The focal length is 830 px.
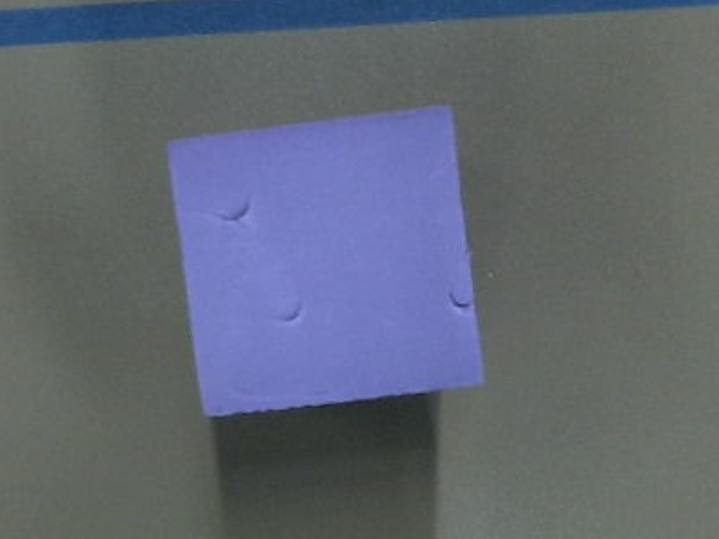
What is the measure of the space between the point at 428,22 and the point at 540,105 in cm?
3.9

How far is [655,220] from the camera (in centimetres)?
24.2

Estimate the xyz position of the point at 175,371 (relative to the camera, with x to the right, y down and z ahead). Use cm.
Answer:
(-5.3, 2.9, 23.6)

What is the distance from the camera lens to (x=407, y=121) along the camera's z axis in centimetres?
17.7

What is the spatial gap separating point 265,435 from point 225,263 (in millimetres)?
80

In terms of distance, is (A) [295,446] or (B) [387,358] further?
(A) [295,446]

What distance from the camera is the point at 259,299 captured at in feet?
0.579

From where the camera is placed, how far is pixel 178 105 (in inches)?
9.15

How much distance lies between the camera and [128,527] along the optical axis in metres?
0.237

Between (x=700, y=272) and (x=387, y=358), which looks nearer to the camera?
(x=387, y=358)

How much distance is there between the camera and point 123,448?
9.29 inches

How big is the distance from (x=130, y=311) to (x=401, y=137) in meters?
0.102

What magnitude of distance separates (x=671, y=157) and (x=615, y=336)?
0.052m

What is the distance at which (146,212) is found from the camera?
0.765 ft

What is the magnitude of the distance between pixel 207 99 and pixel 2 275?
0.078 metres

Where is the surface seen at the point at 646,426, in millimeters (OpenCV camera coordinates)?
(82, 45, 245)

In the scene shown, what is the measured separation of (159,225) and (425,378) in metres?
0.097

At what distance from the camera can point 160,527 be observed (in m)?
0.238

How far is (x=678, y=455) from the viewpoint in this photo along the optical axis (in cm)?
24.6

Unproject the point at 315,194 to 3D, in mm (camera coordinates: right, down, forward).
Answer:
(-9, -16, 177)

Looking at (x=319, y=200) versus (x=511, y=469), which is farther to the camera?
(x=511, y=469)
